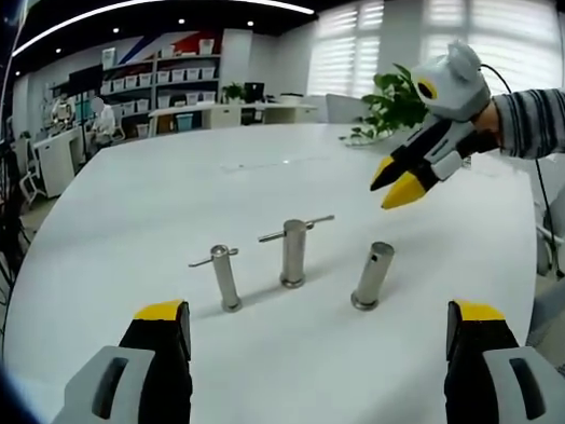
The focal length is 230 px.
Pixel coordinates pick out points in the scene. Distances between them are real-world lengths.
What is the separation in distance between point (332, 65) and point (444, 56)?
404.5cm

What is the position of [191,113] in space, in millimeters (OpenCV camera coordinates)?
(-1944, -1986, 4174)

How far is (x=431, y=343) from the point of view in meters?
0.142

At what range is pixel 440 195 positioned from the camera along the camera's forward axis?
0.424 meters

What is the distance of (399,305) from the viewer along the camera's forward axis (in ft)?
0.610

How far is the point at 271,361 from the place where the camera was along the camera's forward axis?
0.473ft

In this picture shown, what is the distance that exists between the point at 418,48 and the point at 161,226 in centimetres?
320.7

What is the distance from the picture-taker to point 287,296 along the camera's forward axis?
203mm

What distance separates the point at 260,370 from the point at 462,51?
31.7 centimetres

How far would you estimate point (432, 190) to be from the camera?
1.474ft

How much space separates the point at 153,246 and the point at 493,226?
0.581 metres

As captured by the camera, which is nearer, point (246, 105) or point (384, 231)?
point (384, 231)

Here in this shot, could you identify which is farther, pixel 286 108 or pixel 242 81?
pixel 242 81

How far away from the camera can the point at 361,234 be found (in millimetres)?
293

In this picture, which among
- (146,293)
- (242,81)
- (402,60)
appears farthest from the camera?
(242,81)

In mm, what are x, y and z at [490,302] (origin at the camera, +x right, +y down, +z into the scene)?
(230, 109, 164)

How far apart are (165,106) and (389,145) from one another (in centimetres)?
481.3

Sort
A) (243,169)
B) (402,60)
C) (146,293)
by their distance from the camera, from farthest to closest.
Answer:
(402,60) → (243,169) → (146,293)

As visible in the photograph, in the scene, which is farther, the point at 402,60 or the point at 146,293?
the point at 402,60

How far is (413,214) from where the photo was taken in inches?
13.66

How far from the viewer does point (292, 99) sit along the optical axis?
343.6 cm

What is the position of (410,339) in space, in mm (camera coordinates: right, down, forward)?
(105, 111, 151)

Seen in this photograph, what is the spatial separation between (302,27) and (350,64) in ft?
6.552
